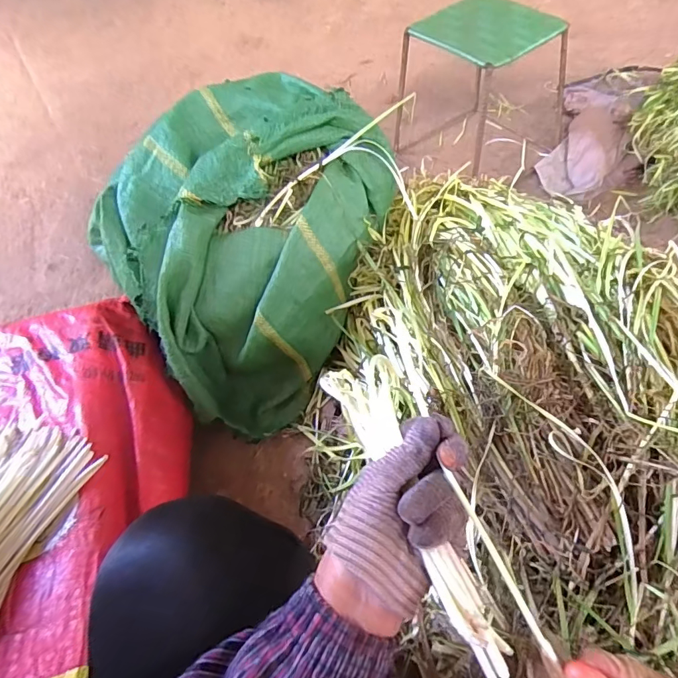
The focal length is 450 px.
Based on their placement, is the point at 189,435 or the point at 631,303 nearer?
the point at 631,303

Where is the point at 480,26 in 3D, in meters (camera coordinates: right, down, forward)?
(0.295, -0.646, 0.886)

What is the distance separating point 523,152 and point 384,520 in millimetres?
1134

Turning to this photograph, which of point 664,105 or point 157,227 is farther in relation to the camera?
point 664,105

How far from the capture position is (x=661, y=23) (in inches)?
57.07

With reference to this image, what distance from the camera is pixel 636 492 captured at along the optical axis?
439mm

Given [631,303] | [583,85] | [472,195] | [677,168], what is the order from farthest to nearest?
[583,85], [677,168], [472,195], [631,303]

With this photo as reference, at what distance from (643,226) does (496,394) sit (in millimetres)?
741

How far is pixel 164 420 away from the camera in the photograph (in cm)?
68.1

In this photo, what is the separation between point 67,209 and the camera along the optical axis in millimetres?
1282

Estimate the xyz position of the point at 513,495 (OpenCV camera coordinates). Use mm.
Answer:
(199, 175, 485)

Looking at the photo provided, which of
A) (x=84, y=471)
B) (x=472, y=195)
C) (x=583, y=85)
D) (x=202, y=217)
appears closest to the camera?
(x=84, y=471)

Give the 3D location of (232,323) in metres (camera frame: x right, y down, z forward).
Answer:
(-0.154, -0.025, 0.698)

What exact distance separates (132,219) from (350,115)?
14.33 inches

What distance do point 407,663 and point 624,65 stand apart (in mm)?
1689

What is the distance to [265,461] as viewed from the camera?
0.75 metres

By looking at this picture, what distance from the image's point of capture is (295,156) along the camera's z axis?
72.0 cm

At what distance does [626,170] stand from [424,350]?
0.82m

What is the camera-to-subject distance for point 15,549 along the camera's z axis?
20.41 inches

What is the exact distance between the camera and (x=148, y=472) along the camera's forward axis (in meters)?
0.62

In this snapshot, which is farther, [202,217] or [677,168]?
[677,168]

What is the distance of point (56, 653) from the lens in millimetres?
466

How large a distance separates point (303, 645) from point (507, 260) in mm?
529
